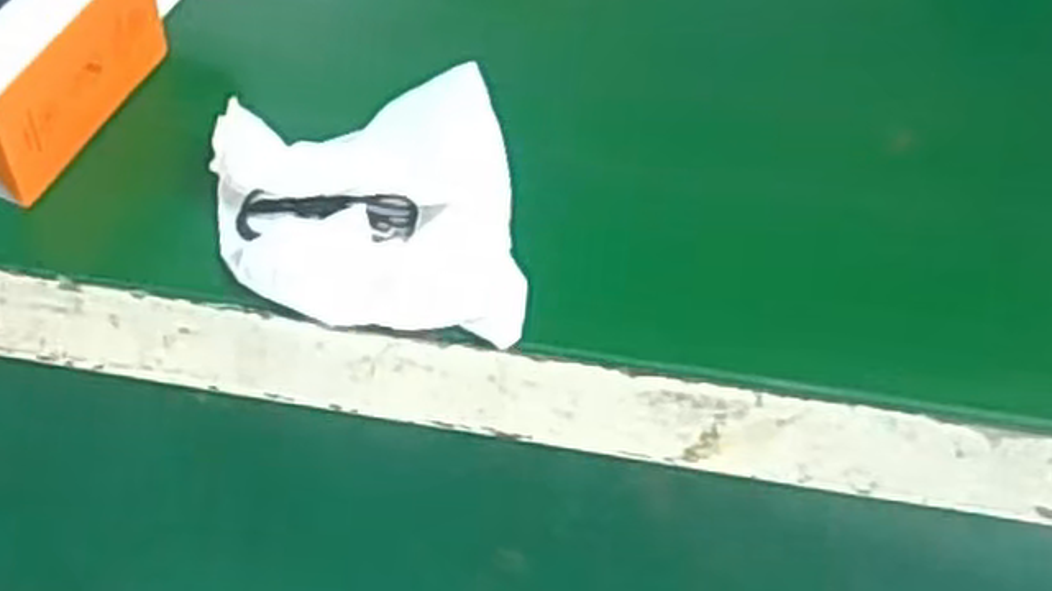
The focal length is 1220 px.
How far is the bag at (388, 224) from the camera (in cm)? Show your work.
Opposite edges: (215, 206), (513, 206)
Real size: about 11.8 cm
Size in pixels = 513 - 215 = 298 px
Distance = focal length * real size / size in pixels = 1220 * 11.8 / 298 = 48.3 cm
